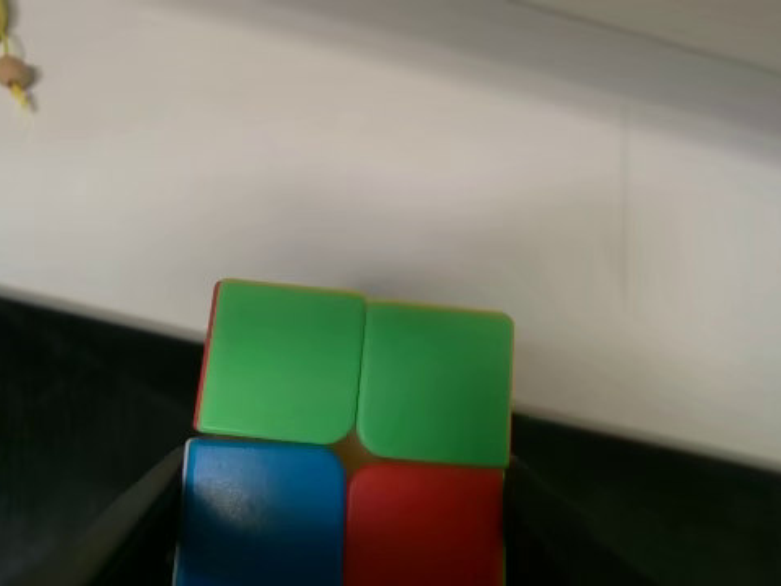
estimated width of the coloured cube at <438, 349> - 2.5 cm
straight-line distance the colour cube at <344, 469> to the coloured cube at <438, 349> - 2.6 cm
